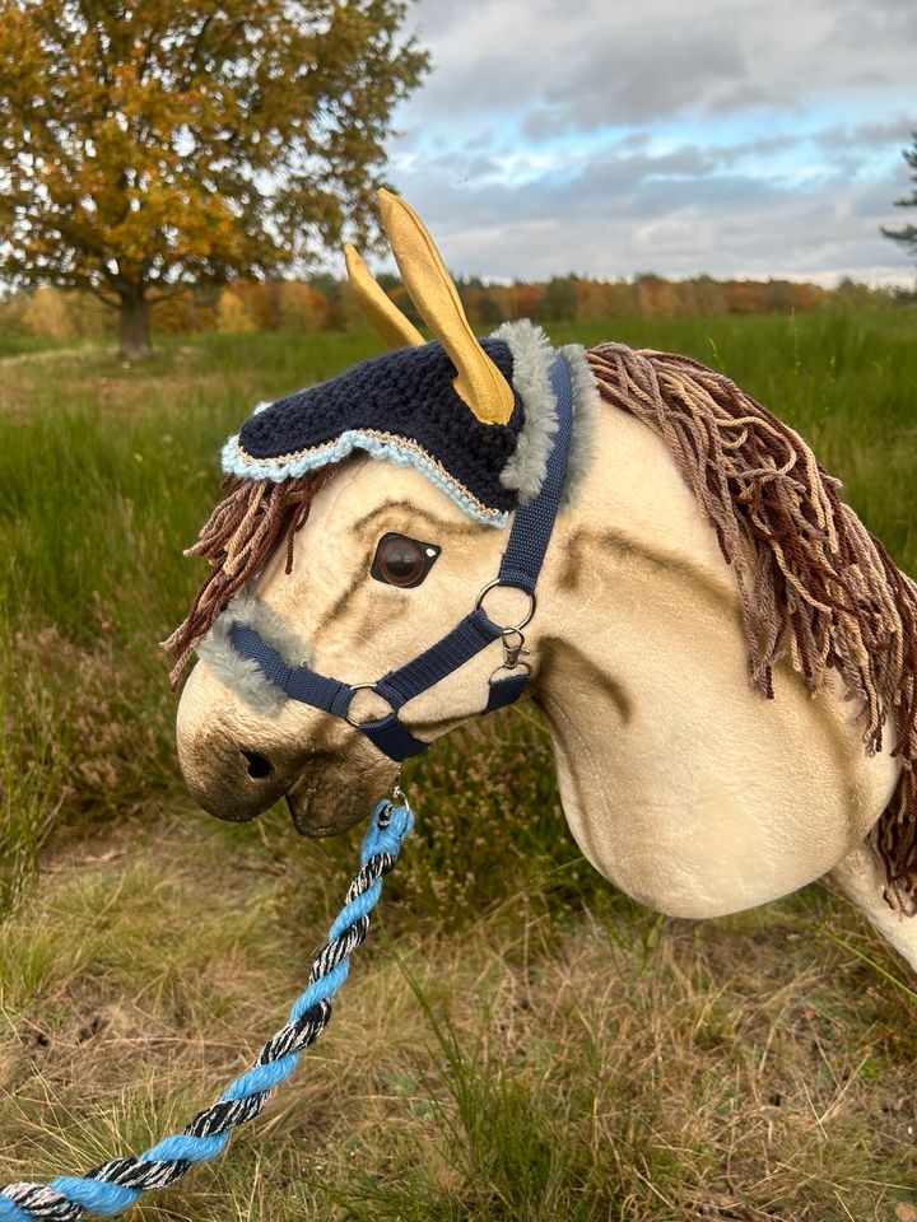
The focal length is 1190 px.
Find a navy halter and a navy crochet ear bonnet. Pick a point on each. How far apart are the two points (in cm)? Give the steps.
Navy halter: at (451, 642), depth: about 66.3 cm
Navy crochet ear bonnet: at (424, 423), depth: about 63.5 cm
Offset across the image: about 11.8 cm
Depth offset = 66.3 - 63.5 = 2.8 cm
Total distance = sqrt(offset across the image^2 + depth offset^2) = sqrt(11.8^2 + 2.8^2) = 12.1 cm
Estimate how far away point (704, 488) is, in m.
0.647
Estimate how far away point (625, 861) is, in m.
0.727
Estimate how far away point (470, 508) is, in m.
0.633
